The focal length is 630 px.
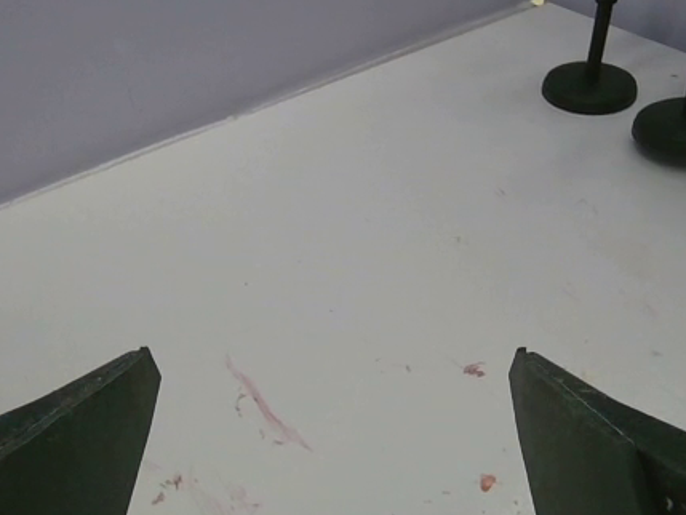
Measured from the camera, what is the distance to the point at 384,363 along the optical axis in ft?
1.58

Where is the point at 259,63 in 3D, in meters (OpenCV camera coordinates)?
(-0.103, -0.240, 0.792)

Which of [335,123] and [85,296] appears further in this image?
[335,123]

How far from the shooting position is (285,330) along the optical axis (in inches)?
20.37

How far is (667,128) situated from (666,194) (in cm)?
7.4

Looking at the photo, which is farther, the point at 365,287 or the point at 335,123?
the point at 335,123

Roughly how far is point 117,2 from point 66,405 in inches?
25.72

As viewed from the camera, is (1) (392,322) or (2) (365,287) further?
(2) (365,287)

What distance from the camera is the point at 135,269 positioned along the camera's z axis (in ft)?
1.94

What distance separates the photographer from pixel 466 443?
42.4cm

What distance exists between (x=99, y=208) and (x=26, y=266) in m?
0.10

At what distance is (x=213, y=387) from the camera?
480 mm

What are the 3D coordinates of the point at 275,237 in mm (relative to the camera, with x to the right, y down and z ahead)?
(-64, -19, 608)

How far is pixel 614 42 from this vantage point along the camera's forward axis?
2.805 ft

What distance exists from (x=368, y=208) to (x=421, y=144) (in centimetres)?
12.6

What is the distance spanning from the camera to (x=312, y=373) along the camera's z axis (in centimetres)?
48.2

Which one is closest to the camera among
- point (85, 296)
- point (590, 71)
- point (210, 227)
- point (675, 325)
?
point (675, 325)

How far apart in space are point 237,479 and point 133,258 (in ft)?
0.89

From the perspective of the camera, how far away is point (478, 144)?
69.7 cm

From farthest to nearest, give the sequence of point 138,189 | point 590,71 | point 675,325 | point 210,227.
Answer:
point 590,71, point 138,189, point 210,227, point 675,325

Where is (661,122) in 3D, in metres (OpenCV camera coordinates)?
(0.328, -0.139, 0.640)

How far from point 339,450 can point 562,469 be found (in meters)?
0.34

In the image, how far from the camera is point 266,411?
46.0 cm
